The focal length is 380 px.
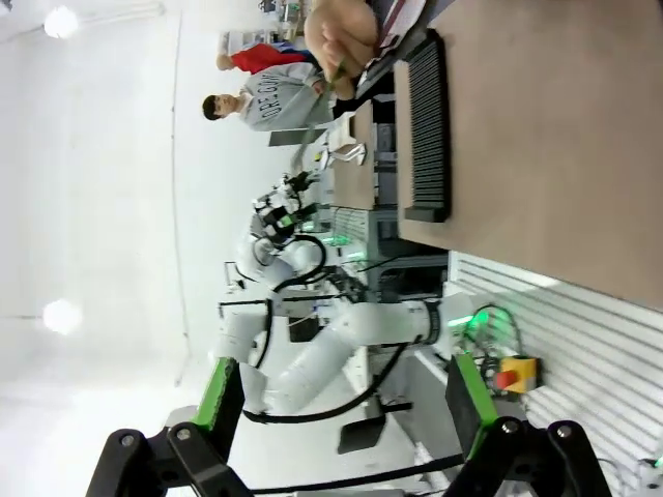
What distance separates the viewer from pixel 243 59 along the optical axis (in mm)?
3024

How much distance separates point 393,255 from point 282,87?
53.35 inches

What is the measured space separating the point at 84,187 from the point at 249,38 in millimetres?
3047

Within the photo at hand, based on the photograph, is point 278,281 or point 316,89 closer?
point 278,281

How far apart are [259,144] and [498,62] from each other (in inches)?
179.92

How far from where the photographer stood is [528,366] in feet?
2.370

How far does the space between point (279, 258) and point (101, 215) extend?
14.812ft

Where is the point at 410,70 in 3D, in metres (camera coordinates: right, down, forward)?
(0.213, -0.510, 0.923)

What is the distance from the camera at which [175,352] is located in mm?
5075

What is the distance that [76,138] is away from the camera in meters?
4.097

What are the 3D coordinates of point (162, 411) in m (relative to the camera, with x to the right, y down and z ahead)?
(-1.929, 1.750, 3.660)

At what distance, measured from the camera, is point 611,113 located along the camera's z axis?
1.201ft

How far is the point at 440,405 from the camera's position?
110.2cm

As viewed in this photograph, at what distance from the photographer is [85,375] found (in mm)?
4123

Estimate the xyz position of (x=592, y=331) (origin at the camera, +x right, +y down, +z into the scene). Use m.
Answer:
(0.491, 0.143, 0.578)

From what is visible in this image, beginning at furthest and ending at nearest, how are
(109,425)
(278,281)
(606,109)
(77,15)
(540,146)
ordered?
(77,15), (109,425), (278,281), (540,146), (606,109)

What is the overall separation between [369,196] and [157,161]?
370.3cm

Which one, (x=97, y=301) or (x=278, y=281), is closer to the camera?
(x=278, y=281)

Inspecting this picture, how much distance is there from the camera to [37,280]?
14.005 ft

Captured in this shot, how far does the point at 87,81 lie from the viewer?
3968 millimetres

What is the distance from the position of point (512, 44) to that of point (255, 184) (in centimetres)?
462.8

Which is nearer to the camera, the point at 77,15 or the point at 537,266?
the point at 537,266

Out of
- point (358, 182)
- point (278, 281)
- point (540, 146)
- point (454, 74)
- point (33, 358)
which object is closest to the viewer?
point (540, 146)
